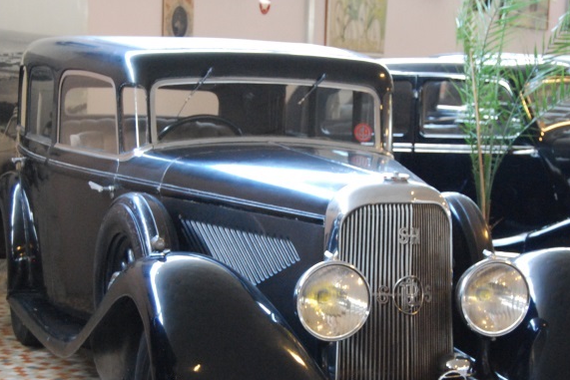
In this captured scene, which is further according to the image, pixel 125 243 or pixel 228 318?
pixel 125 243

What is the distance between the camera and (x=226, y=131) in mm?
3739

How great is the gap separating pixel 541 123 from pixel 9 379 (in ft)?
13.7

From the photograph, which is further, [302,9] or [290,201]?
[302,9]

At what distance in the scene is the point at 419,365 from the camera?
9.47 ft

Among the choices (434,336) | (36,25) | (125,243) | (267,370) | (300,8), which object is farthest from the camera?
(300,8)

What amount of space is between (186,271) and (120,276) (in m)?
0.31

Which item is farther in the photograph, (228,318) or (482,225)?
(482,225)

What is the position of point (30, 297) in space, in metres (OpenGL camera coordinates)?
(-1.23, -0.52, -4.37)

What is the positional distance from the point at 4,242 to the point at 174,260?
7.85 ft

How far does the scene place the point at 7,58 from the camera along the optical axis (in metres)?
5.64

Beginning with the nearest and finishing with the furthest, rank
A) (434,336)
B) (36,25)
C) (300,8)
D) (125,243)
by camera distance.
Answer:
1. (434,336)
2. (125,243)
3. (36,25)
4. (300,8)

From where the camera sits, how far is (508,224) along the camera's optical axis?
6.54 meters

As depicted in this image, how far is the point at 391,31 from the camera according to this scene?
941 cm

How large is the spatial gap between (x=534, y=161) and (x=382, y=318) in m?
3.99

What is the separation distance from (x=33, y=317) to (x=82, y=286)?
0.89 ft

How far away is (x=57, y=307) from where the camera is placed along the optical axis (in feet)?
14.0

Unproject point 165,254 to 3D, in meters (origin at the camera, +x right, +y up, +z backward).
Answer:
(-0.38, -0.20, -2.86)

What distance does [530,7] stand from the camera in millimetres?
12210

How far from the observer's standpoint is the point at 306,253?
291 cm

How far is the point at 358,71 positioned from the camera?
3984 mm

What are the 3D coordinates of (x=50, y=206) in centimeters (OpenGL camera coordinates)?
(-110, -8, -427)

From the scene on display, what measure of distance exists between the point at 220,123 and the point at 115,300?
1.06 m
